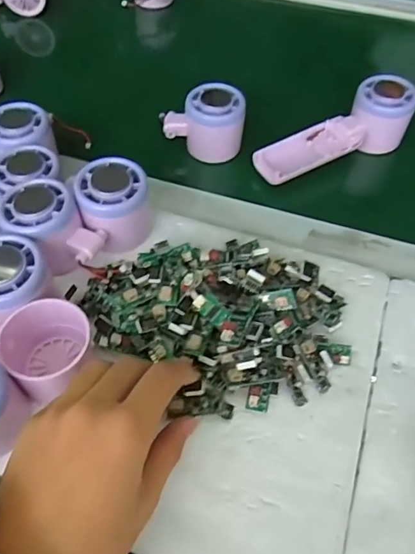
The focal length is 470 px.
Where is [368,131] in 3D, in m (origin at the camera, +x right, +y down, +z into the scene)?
(0.154, -0.139, 0.459)

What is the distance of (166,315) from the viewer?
0.333m

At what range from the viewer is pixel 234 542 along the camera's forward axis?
274 millimetres

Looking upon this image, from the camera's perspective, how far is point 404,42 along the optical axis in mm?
759

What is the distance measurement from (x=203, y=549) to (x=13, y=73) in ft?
2.179

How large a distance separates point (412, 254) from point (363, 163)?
135 mm

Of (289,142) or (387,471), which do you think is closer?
(387,471)

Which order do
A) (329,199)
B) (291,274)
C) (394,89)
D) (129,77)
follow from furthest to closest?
1. (129,77)
2. (329,199)
3. (394,89)
4. (291,274)

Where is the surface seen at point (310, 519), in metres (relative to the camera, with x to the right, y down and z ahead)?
(0.062, 0.146, 0.281)

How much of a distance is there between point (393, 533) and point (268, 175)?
0.300m

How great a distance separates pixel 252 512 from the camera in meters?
0.282

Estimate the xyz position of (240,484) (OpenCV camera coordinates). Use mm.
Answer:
(21, 129, 290)

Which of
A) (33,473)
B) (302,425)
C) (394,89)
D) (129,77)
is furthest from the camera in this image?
(129,77)

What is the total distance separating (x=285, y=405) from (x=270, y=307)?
2.61 inches

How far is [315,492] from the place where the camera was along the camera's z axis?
28.9 centimetres

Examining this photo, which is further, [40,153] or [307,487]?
[40,153]

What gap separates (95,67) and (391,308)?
0.546 meters

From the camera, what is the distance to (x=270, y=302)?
326 mm

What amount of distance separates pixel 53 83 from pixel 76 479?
2.054 ft

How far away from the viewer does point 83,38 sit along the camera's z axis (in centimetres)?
66.8

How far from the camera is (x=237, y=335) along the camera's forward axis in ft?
1.011

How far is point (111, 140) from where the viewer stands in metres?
0.702

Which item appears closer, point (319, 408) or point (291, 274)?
point (319, 408)
